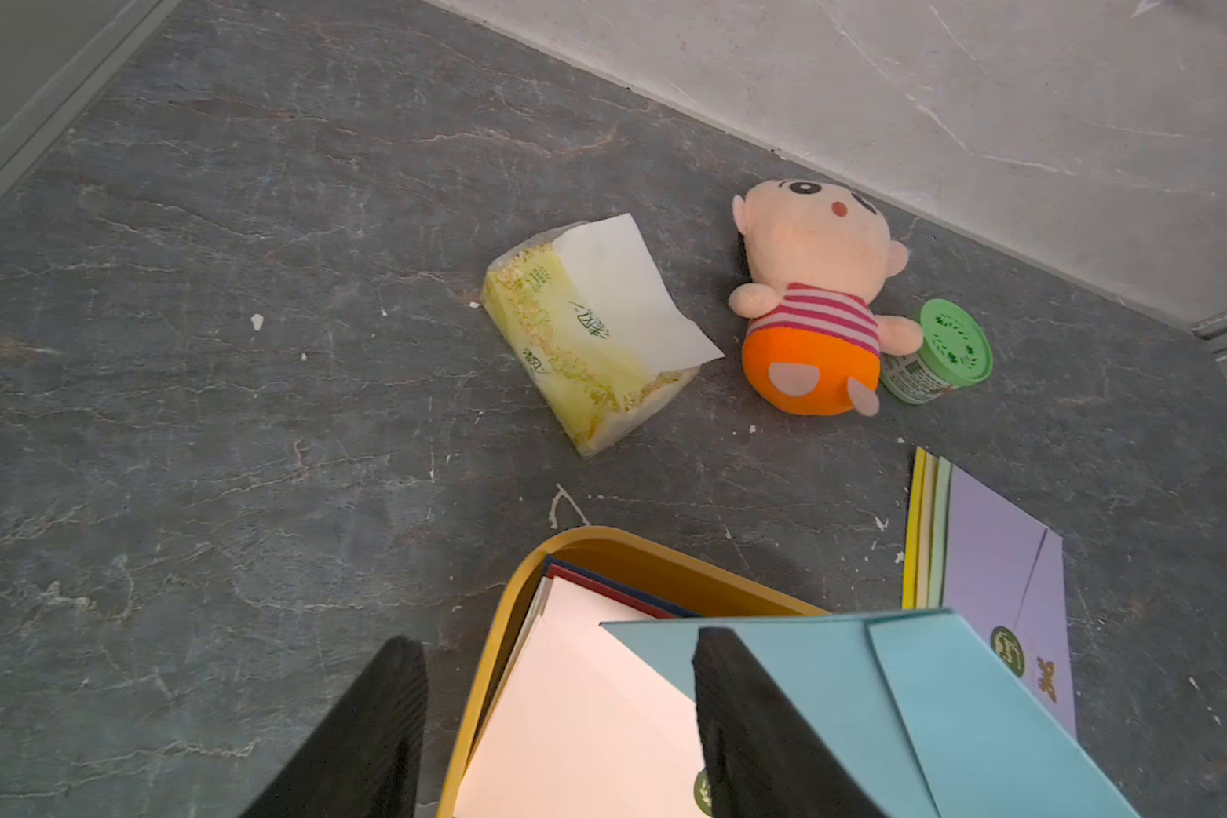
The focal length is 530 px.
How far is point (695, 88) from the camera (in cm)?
51.7
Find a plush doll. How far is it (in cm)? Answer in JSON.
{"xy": [826, 254], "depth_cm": 36.7}
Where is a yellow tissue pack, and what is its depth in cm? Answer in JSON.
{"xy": [611, 352], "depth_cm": 31.8}
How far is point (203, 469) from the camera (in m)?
0.275
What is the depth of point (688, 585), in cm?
26.0
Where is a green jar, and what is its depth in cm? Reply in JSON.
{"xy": [947, 365], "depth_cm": 39.7}
